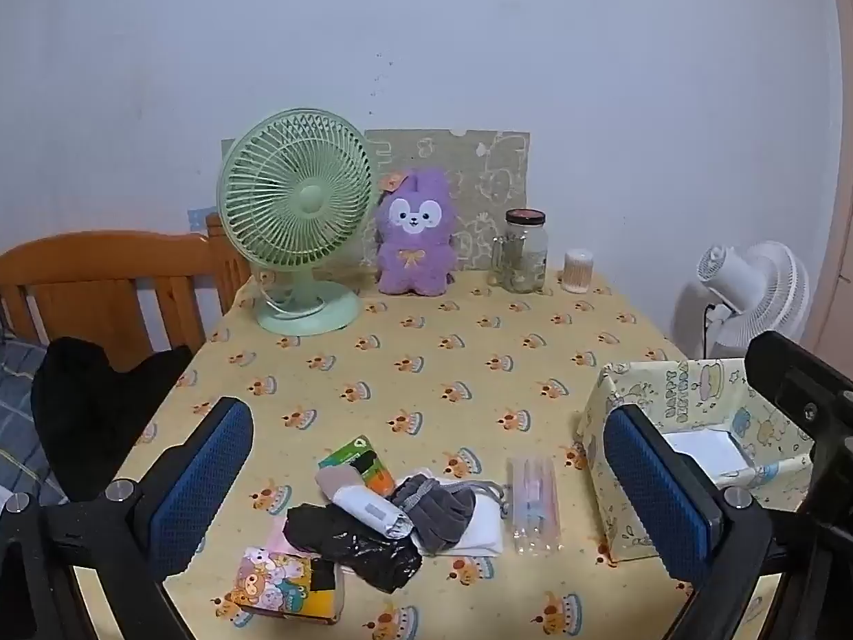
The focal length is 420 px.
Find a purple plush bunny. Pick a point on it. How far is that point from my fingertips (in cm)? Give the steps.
Where the fingertips would meet: pixel (425, 390), depth ≈ 13.1 cm
Purple plush bunny: pixel (415, 216), depth ≈ 72.2 cm
Forward = object depth − fingertip depth = 72.2 − 13.1 = 59.1 cm
Right of the fingertips ≈ -1.8 cm
Down from the fingertips ≈ -14.4 cm
Total distance = √(forward² + right² + down²) = √(59.1² + (-1.8)² + (-14.4)²) = 60.9 cm
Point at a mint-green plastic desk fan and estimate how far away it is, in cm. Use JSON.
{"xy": [297, 188], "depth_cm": 49.1}
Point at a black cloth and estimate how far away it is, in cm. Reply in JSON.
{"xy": [327, 533], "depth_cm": 26.0}
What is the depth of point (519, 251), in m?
0.729
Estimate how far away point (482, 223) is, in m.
0.825
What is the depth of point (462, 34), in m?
0.685
